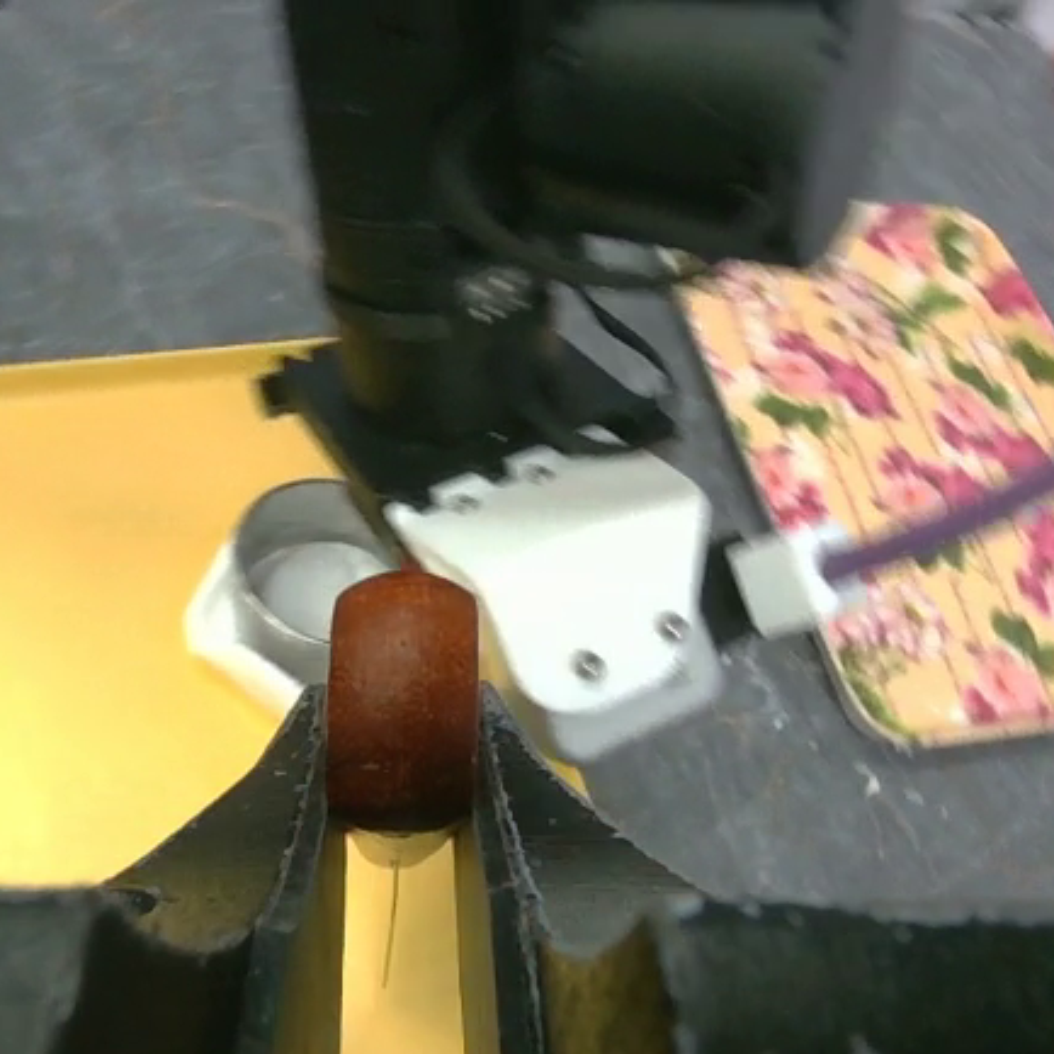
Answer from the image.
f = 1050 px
the brown knob aperture needed (centimeters): 1.6
the brown knob at (401, 661) to the yellow board at (52, 484) dist (centimeters): 31.5
the brown knob max extent (centimeters): 2.6
